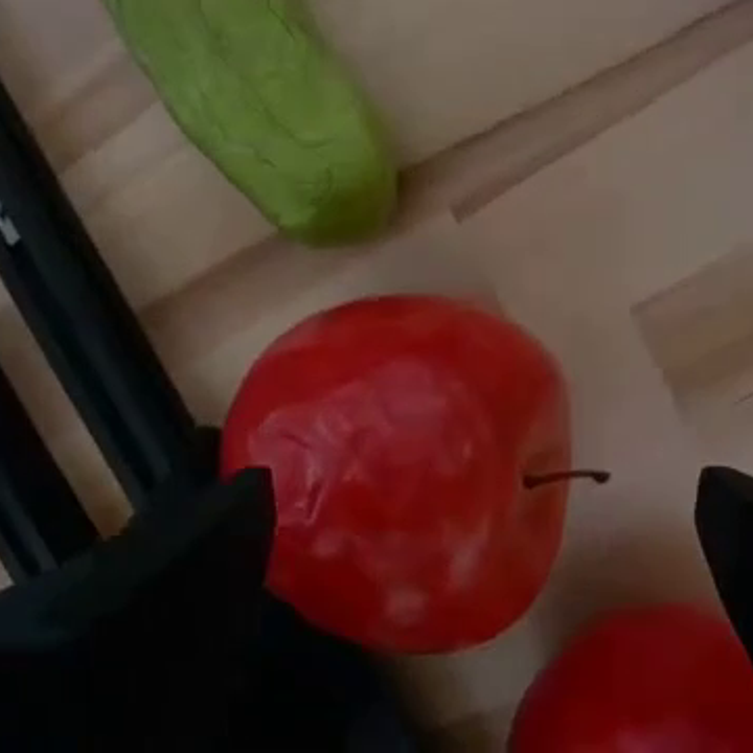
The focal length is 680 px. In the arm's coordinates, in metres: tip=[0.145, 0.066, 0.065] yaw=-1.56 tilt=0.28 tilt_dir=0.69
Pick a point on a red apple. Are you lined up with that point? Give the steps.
Red apple: at (396, 492)
Spot straight below the gripper: (506, 468)
Offset right in the image ≈ -0.020 m
Offset up in the image ≈ -0.004 m
Image right, in the arm's axes = (cos(yaw), sin(yaw)) = (cos(-1.56), sin(-1.56)) = (0.011, -1.000)
Image up, in the arm's axes = (-sin(yaw), cos(yaw)) = (1.000, 0.011)
Move = offset right × image right + offset up × image up = -0.020 × (0.011, -1.000) + (-0.004) × (1.000, 0.011) = (-0.004, 0.020) m
Target = tip + move = (0.145, 0.066) + (-0.004, 0.020) = (0.141, 0.086) m
Distance to move = √((-0.004)² + 0.020²) = 0.02040 m
Lined up (within 0.02 m)? 0.02040 ≥ 0.02, so no
